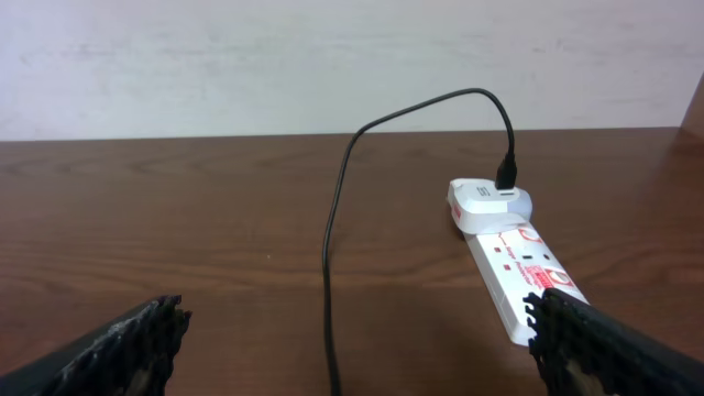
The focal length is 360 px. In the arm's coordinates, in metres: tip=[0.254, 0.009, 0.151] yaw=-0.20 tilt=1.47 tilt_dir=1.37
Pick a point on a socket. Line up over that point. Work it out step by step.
Socket: at (517, 270)
Spot straight below the gripper: below the image
Offset right in the image ≈ 0.131 m
Offset up in the image ≈ 0.155 m
Image right, in the arm's axes = (cos(yaw), sin(yaw)) = (cos(-0.20), sin(-0.20)) = (0.980, -0.199)
Image up, in the arm's axes = (-sin(yaw), cos(yaw)) = (0.199, 0.980)
Move = offset right × image right + offset up × image up = 0.131 × (0.980, -0.199) + 0.155 × (0.199, 0.980) = (0.159, 0.126) m
Target = tip + move = (0.254, 0.009) + (0.159, 0.126) = (0.413, 0.135) m
Distance to move = √(0.159² + 0.126²) = 0.203 m
Lined up already (within 0.02 m)? 0.203 ≥ 0.02, so no
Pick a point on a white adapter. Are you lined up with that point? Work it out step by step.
White adapter: at (483, 202)
Spot straight below the gripper: below the image
Offset right in the image ≈ 0.115 m
Offset up in the image ≈ 0.208 m
Image right, in the arm's axes = (cos(yaw), sin(yaw)) = (cos(-0.20), sin(-0.20)) = (0.980, -0.199)
Image up, in the arm's axes = (-sin(yaw), cos(yaw)) = (0.199, 0.980)
Move = offset right × image right + offset up × image up = 0.115 × (0.980, -0.199) + 0.208 × (0.199, 0.980) = (0.154, 0.181) m
Target = tip + move = (0.254, 0.009) + (0.154, 0.181) = (0.408, 0.190) m
Distance to move = √(0.154² + 0.181²) = 0.238 m
Lined up (within 0.02 m)? 0.238 ≥ 0.02, so no
